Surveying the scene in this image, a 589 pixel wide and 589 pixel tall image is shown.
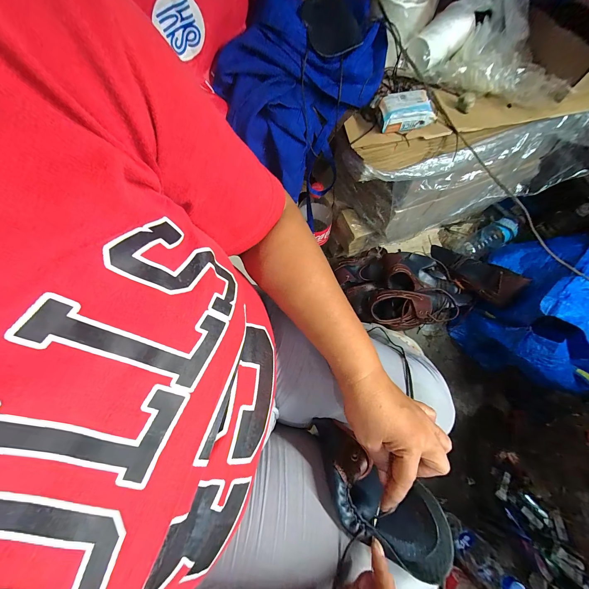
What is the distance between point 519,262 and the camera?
0.690 metres

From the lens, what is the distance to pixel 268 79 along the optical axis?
384 millimetres

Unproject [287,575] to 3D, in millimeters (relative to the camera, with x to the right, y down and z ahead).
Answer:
(-7, 270, 252)

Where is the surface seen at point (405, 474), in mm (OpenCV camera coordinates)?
(101, 164, 240)

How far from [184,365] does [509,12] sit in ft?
2.170

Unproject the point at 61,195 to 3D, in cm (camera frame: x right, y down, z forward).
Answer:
(-9.5, -4.1, 10.7)

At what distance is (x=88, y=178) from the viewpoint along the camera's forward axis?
0.110 m

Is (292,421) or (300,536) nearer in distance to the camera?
(300,536)

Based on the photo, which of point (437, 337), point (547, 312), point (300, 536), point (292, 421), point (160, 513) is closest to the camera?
point (160, 513)

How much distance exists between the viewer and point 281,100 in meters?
0.388

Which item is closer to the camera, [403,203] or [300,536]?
[300,536]

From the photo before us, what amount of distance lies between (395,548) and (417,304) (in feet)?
1.736

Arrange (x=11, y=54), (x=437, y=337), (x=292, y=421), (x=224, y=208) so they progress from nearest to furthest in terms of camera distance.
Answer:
(x=11, y=54)
(x=224, y=208)
(x=292, y=421)
(x=437, y=337)

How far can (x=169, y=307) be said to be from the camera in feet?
0.481

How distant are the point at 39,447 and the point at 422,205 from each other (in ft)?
2.140

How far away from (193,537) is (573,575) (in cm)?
81.7

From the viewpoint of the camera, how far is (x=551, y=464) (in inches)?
17.47

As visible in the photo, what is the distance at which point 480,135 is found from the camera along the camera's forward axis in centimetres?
44.3

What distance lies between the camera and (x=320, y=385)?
319 millimetres

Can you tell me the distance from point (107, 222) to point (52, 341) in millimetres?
58

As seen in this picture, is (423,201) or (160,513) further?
(423,201)

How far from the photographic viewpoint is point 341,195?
66.1 centimetres

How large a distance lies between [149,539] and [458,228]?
1030mm
